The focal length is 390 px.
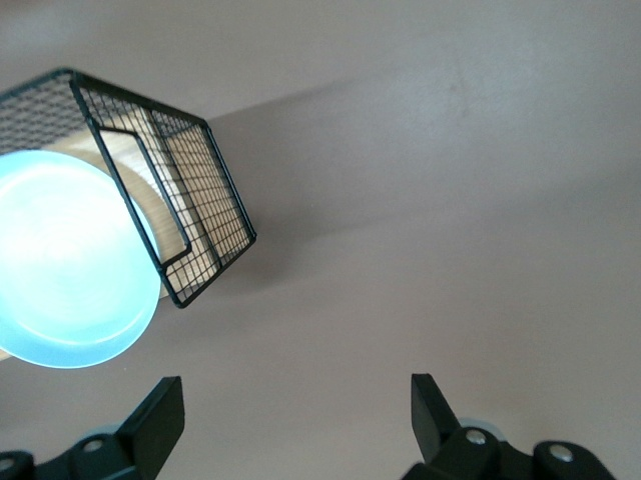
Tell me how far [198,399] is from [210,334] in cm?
10.1

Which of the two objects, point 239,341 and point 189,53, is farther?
point 239,341

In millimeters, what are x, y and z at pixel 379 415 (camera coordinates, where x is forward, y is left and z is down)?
(531, -77, 240)

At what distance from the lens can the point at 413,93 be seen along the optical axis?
1.467 ft

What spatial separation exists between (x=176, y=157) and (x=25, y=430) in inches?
20.18

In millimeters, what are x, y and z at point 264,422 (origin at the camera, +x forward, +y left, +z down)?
(540, 81, 254)

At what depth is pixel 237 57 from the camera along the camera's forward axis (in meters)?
0.446

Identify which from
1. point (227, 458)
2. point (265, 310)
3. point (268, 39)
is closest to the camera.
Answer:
point (268, 39)

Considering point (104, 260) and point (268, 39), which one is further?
point (268, 39)

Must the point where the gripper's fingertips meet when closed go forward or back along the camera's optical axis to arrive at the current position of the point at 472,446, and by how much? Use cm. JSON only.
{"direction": "back", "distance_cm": 6.4}

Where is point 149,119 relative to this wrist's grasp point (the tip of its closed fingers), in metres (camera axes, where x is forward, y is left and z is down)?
(0.149, 0.130, -0.159)

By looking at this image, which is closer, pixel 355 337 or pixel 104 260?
pixel 104 260

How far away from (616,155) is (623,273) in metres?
0.147

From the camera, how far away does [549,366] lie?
0.509m

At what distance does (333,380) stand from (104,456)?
450 mm

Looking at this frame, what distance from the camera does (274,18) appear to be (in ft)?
1.433

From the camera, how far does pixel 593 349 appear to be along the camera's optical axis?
50.2 cm

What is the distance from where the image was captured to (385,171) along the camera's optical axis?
0.466m

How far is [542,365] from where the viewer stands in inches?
20.02

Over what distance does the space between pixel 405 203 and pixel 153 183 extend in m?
0.285

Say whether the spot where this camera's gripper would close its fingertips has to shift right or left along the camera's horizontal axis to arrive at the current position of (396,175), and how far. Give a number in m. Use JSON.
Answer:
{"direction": "right", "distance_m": 0.099}

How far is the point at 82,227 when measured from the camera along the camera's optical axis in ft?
1.068

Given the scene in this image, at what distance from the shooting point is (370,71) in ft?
1.457

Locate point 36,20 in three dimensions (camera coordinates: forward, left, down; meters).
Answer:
(0.446, 0.332, -0.257)

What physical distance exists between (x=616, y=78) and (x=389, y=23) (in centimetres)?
26.6

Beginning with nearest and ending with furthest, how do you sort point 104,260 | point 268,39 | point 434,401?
point 434,401 → point 104,260 → point 268,39

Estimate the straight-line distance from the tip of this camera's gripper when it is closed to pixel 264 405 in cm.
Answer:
41.3
